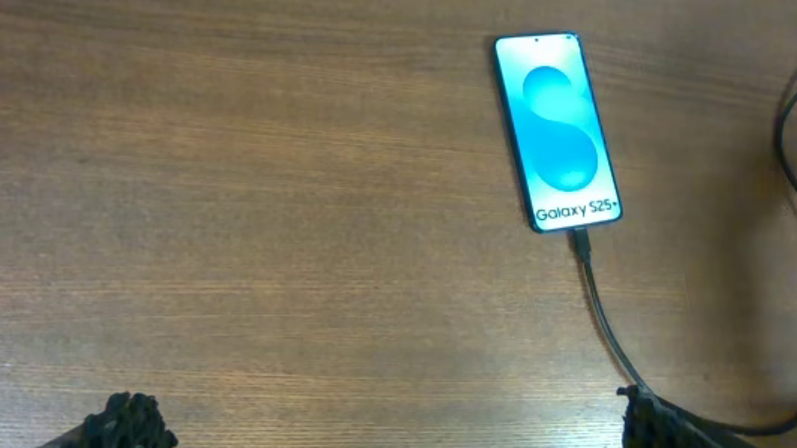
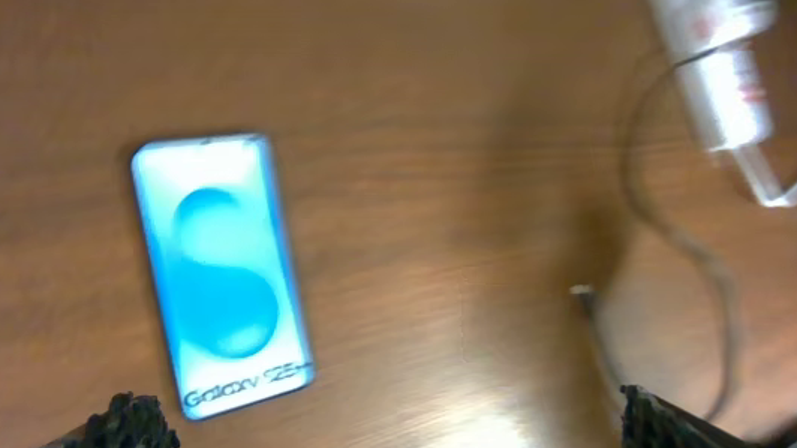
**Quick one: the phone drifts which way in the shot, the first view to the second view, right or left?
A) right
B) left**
B)

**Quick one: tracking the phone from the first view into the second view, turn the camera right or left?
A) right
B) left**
B)

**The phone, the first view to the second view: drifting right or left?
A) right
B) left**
B)

